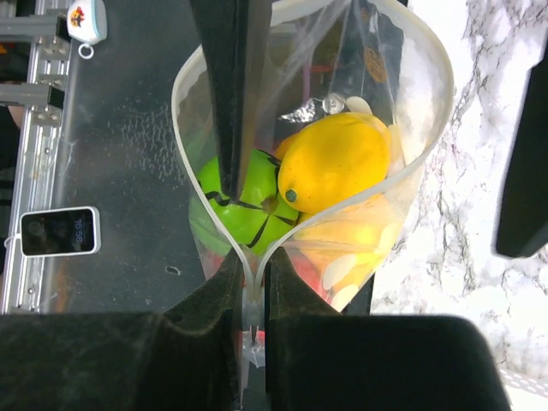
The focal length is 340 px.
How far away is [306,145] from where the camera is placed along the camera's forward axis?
0.610 feet

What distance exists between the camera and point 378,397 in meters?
0.028

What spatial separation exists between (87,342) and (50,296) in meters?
0.669

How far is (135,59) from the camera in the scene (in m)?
0.544

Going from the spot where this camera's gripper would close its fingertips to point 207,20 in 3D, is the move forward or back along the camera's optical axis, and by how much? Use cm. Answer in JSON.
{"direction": "back", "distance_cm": 8.0}

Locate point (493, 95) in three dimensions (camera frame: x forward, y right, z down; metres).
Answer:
(0.407, 0.266, -0.138)

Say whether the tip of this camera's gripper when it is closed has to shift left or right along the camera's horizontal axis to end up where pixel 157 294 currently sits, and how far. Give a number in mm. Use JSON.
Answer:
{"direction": "left", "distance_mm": 179}

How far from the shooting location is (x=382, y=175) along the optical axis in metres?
0.192

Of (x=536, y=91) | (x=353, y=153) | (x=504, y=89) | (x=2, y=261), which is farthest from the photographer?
(x=2, y=261)

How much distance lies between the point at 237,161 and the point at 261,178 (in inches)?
4.50

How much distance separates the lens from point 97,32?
538 millimetres

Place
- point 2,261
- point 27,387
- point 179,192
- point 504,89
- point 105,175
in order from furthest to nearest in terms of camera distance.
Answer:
point 2,261, point 105,175, point 179,192, point 504,89, point 27,387

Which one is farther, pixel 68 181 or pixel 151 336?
pixel 68 181

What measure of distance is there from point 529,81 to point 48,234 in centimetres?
65.4

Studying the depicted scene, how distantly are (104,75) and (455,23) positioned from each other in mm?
537

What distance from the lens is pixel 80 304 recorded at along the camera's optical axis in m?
0.554

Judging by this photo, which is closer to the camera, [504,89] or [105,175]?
[504,89]

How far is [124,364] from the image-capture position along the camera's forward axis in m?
0.033

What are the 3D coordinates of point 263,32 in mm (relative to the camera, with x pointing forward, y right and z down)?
(89, -4, -47)

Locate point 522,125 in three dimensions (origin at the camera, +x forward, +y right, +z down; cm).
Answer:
(10.6, 7.8, -2.6)

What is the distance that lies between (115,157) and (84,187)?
78mm

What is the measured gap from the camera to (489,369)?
29 mm

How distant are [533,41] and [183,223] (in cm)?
51.3

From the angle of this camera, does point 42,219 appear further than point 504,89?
Yes

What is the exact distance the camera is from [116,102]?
551 mm

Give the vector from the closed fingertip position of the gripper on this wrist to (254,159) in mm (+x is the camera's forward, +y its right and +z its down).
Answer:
(63, -8, -50)

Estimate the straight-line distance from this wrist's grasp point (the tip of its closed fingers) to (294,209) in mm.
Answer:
67
